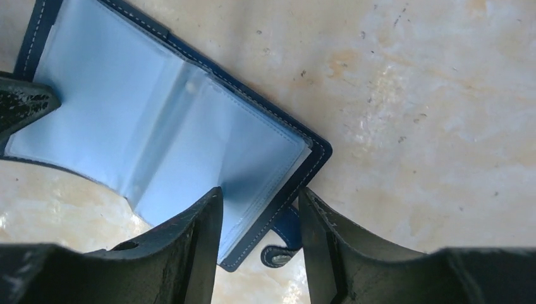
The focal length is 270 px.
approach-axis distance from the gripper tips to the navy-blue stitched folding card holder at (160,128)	27 mm
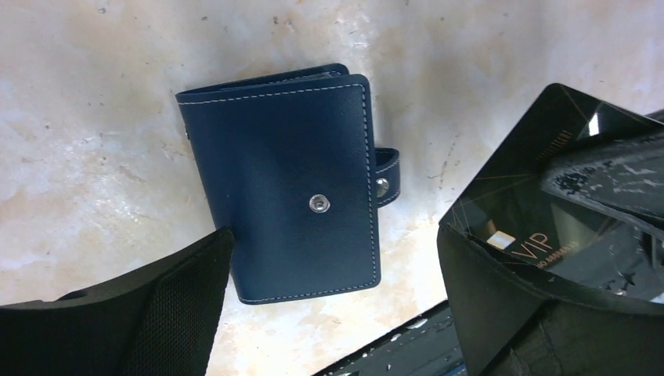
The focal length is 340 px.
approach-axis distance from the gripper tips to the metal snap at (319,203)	9 mm
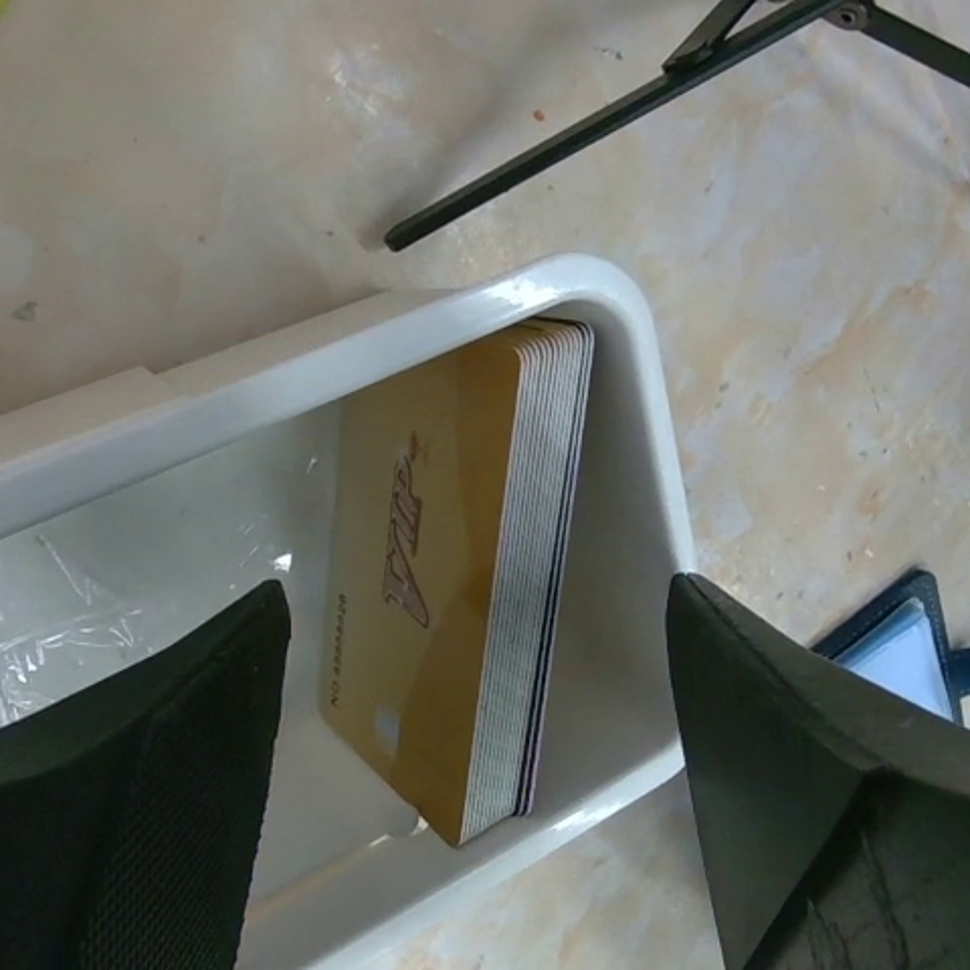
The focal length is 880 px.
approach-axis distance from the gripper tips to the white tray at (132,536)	16 mm
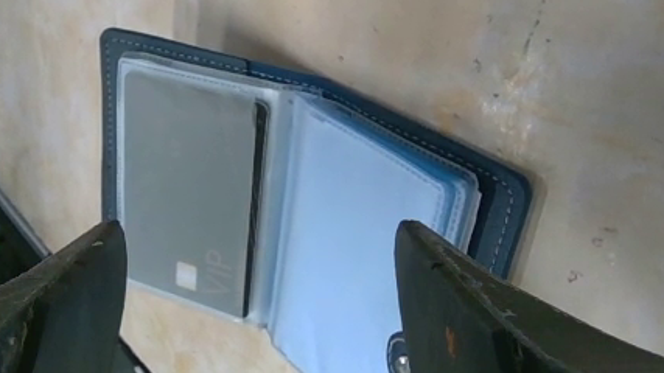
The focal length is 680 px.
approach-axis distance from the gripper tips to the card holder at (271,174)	54 mm
